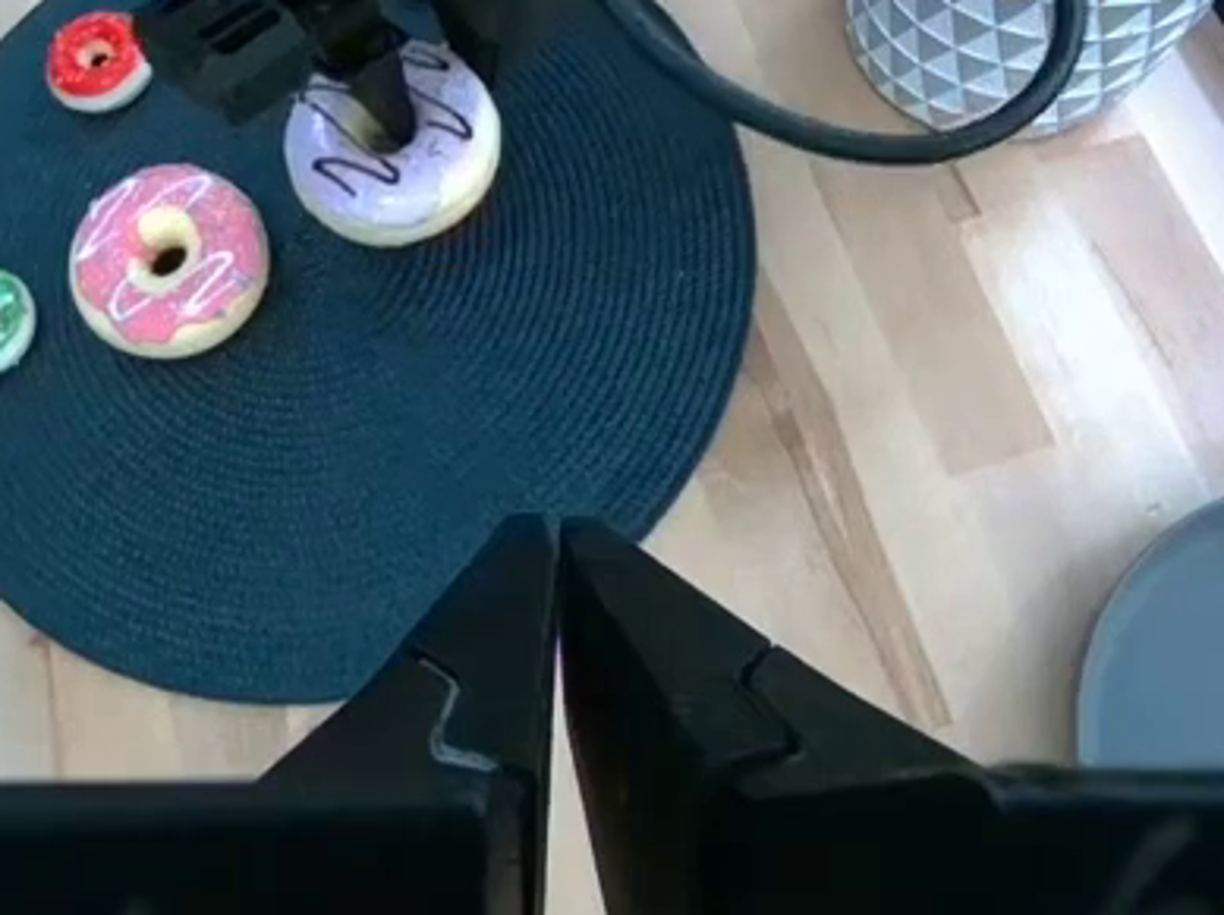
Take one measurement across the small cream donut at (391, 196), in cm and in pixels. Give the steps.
Actual size ≈ 8.1 cm
Edges: (294, 187), (494, 111)
Apparent size = √((494 - 294)² + (187 - 111)²) = 214 px
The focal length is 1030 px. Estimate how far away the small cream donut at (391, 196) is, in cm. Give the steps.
Distance from the camera = focal length · actual size / apparent size = 1030 · 8.1 / 214 = 39.0 cm
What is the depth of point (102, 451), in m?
0.422
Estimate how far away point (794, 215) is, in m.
0.421
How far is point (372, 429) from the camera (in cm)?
41.2
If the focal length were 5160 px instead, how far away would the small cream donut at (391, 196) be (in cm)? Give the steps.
Distance from the camera = focal length · actual size / apparent size = 5160 · 8.1 / 214 = 195.3 cm
